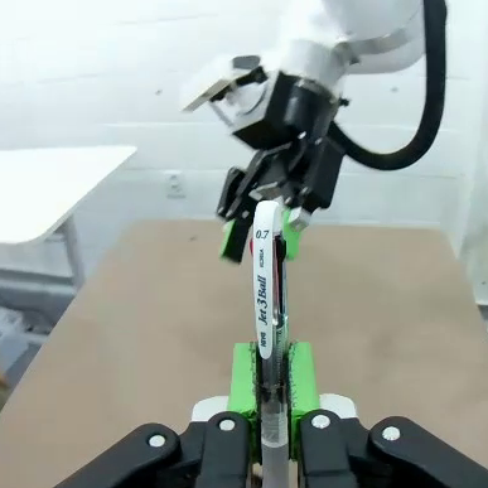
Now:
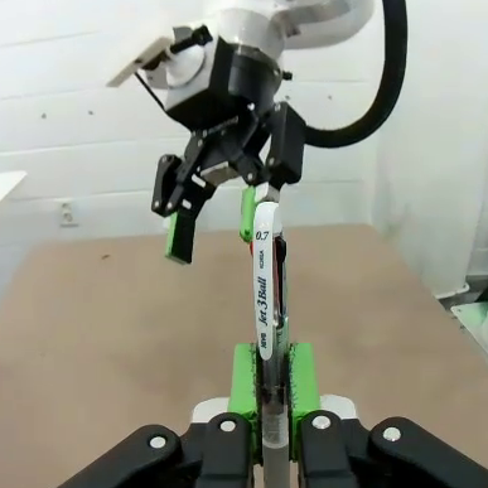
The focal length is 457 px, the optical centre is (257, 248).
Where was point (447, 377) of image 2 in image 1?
[464, 391]
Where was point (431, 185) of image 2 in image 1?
out of view
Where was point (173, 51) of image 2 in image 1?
[238, 84]
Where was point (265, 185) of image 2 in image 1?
[298, 209]
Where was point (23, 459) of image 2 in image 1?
[88, 404]
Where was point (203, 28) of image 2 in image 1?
[260, 68]
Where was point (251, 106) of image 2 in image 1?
[302, 135]
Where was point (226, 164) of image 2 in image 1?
[275, 184]
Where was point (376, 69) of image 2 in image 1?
[479, 71]
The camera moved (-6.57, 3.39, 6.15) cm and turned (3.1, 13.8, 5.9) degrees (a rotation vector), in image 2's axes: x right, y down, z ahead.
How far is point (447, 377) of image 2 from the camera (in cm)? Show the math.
Match in image 1: (464, 391)
Lens distortion: too large to triangulate
Depth by eye ≈ 44.4 cm
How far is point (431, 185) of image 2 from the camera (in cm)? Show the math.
Match in image 1: out of view, so can't triangulate
Depth by eye ≈ 171.2 cm
